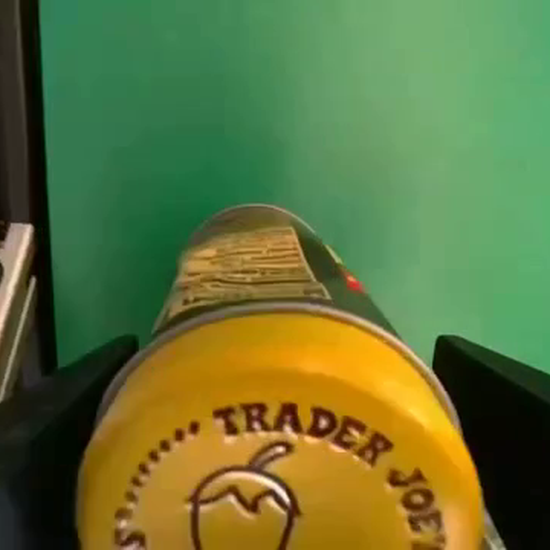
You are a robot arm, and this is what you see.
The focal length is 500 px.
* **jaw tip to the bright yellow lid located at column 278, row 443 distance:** 5.7 cm
